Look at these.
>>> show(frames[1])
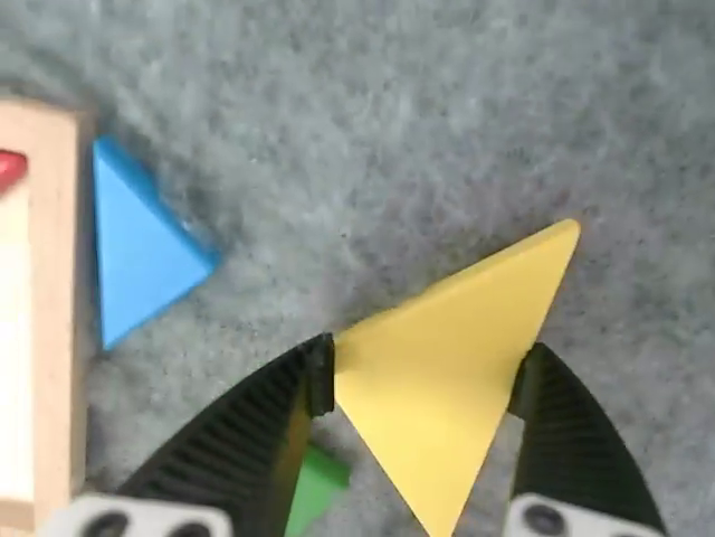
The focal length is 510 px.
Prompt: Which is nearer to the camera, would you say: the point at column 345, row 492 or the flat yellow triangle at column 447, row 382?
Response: the flat yellow triangle at column 447, row 382

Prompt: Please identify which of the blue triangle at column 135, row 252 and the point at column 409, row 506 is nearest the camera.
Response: the blue triangle at column 135, row 252

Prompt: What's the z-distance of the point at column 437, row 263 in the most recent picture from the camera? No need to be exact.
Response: 0.12 m

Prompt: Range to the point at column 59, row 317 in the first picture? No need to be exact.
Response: 0.11 m

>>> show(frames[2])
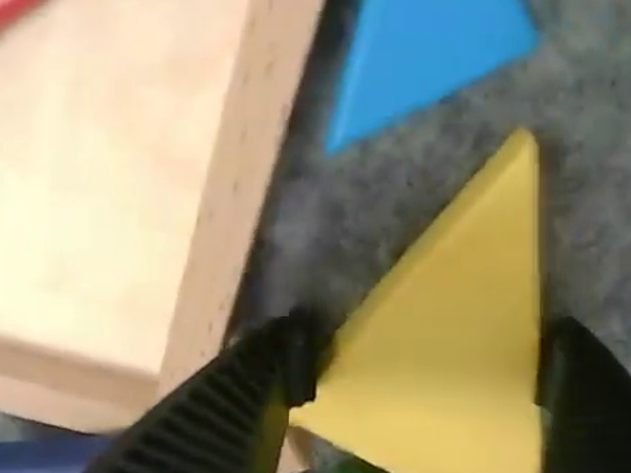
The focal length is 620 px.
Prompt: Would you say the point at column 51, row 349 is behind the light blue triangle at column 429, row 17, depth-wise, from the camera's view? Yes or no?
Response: yes

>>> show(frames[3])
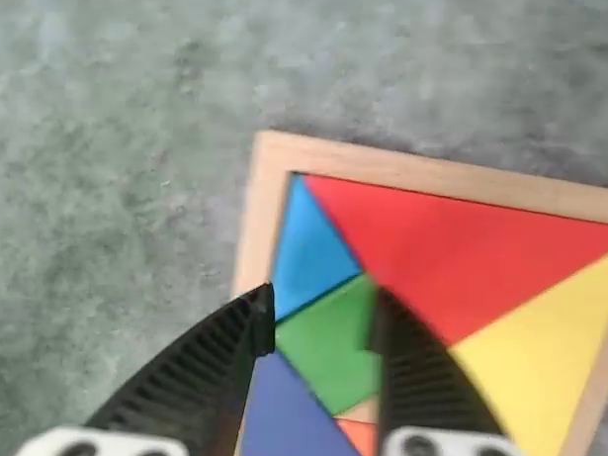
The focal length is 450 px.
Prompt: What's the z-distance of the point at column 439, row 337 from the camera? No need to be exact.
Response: 0.11 m

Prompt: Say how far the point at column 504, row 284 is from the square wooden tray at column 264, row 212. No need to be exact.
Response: 0.07 m

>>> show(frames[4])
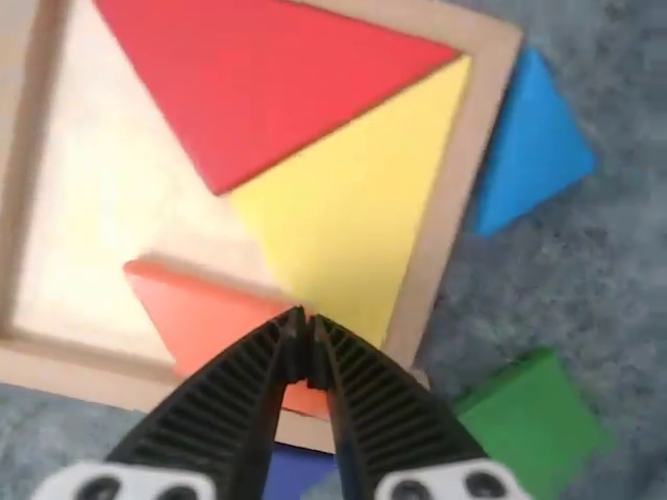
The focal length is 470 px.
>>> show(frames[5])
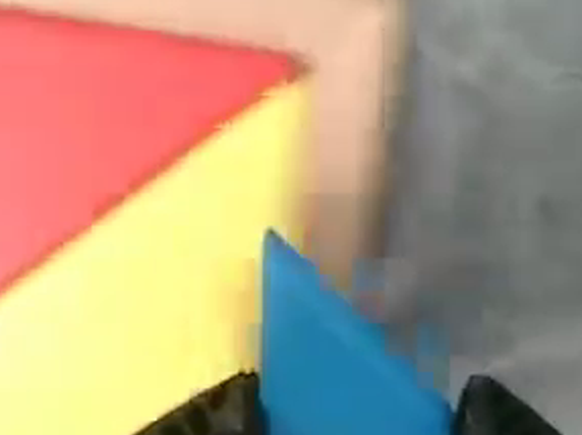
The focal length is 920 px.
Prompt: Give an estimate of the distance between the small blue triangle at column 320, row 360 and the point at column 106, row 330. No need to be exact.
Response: 0.03 m

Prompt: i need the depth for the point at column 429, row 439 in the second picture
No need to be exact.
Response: 0.12 m

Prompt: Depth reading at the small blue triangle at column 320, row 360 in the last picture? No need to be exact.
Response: 0.11 m

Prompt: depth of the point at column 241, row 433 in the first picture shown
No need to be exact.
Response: 0.09 m

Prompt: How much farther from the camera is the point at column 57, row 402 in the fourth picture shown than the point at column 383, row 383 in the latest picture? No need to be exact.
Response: 0.02 m

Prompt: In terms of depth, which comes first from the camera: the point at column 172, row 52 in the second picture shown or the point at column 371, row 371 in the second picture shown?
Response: the point at column 172, row 52 in the second picture shown

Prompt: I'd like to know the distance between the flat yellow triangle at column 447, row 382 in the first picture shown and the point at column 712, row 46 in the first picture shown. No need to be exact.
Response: 0.09 m

